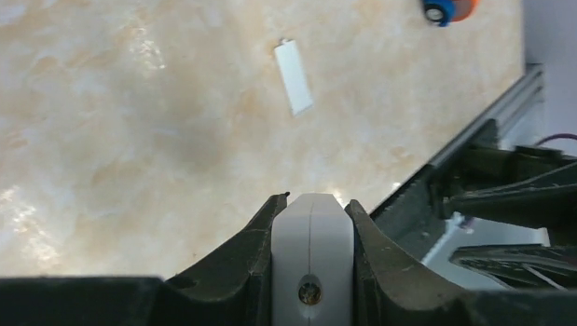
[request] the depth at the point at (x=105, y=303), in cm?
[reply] Approximately 3.4 centimeters
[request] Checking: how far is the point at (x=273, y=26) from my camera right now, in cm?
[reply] Approximately 32.3 centimeters
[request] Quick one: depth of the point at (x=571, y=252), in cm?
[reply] Approximately 19.1 centimeters
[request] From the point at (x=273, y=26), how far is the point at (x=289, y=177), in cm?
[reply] Approximately 12.9 centimeters
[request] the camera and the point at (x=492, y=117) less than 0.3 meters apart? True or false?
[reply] False
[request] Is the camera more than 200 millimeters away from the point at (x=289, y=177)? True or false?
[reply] True
